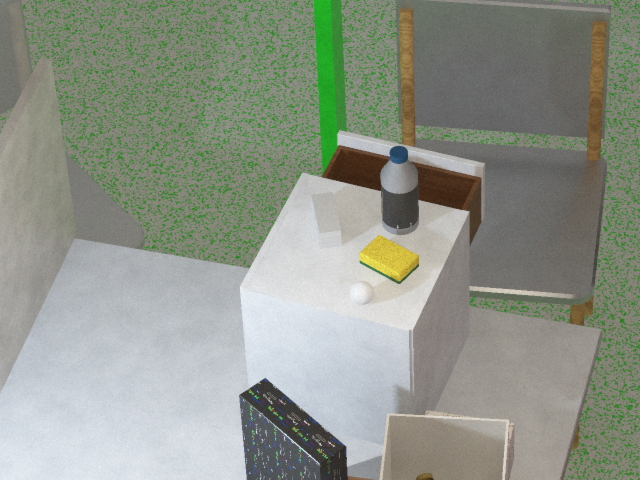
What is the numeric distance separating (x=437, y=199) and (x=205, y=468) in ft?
2.07

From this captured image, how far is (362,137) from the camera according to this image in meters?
4.64

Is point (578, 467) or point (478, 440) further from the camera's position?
point (578, 467)

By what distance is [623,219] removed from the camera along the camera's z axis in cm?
592.8

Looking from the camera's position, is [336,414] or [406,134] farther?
[406,134]

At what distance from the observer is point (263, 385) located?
4242mm

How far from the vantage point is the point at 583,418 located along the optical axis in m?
5.52

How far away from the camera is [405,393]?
14.456 ft

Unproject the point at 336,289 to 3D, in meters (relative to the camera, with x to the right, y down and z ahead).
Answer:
(0.027, 0.082, 4.366)

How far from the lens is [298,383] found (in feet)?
14.73

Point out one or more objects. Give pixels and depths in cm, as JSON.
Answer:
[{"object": "ball", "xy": [361, 292], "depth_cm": 431.0}, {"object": "bottle", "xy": [399, 193], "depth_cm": 438.0}]

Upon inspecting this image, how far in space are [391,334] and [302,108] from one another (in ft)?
6.49

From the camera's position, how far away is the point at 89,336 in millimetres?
4731

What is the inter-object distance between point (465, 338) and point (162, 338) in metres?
0.54

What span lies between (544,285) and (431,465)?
825 millimetres

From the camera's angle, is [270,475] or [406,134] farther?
[406,134]

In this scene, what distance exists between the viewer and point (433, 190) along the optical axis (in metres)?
4.65

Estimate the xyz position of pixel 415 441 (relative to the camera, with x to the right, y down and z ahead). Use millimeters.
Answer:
(158, 334, 4385)
